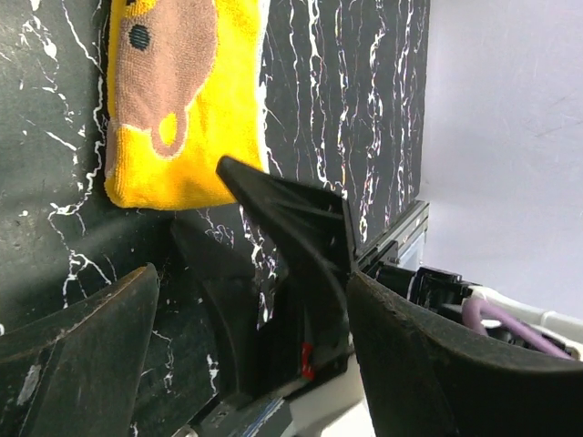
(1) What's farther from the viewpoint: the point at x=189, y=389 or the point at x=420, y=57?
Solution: Farther: the point at x=420, y=57
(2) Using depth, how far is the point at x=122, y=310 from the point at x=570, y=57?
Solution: Straight line: 77 cm.
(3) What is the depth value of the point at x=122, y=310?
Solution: I'd say 11 cm.
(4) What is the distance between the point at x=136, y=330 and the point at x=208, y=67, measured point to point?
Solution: Roughly 19 cm.
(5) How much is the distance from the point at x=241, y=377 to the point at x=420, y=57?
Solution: It comes to 62 cm.
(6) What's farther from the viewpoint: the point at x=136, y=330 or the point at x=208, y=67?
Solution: The farther one is the point at x=208, y=67.
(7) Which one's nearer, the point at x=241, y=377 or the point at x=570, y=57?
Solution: The point at x=241, y=377.
